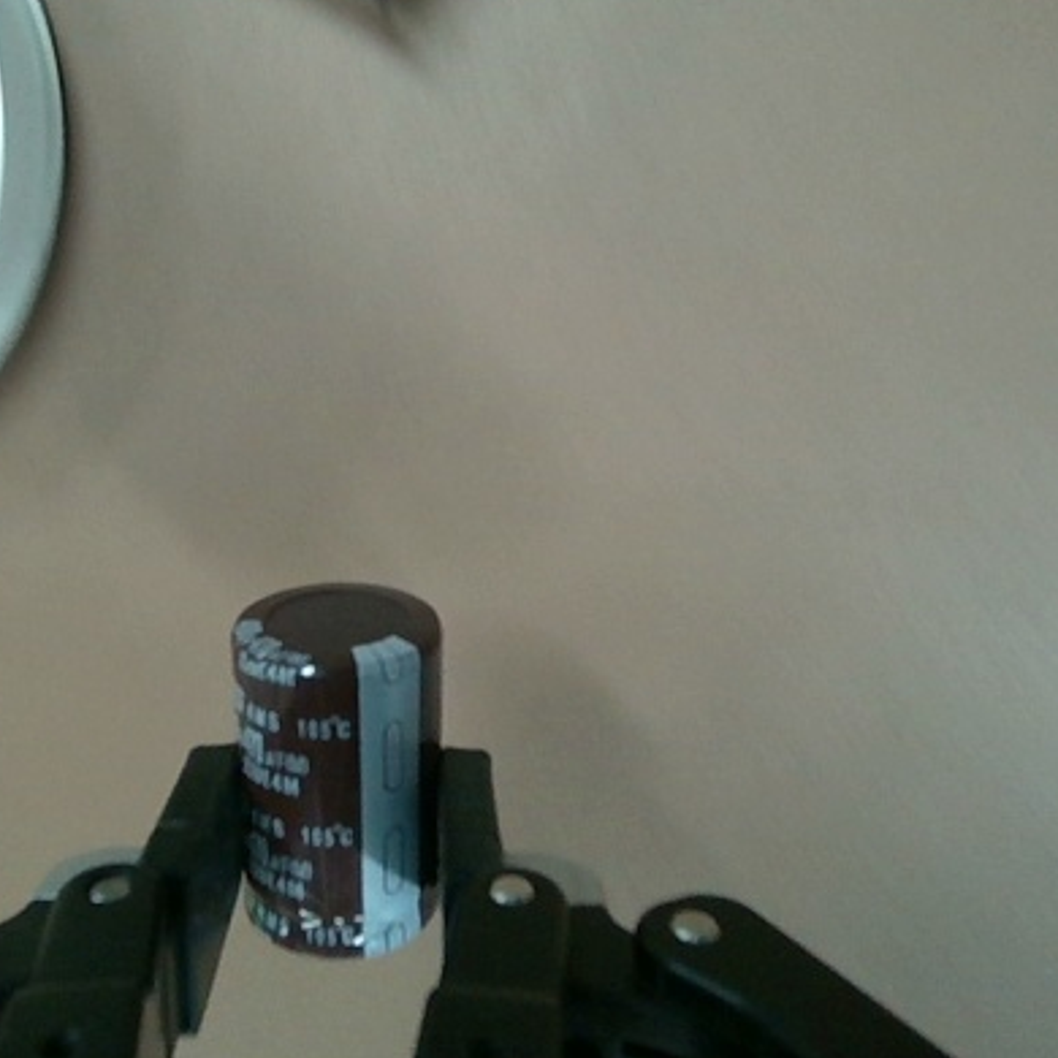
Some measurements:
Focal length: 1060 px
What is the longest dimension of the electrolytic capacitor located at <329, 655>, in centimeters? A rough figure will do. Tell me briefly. It comes to about 5 cm.
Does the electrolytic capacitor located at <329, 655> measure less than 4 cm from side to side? Yes
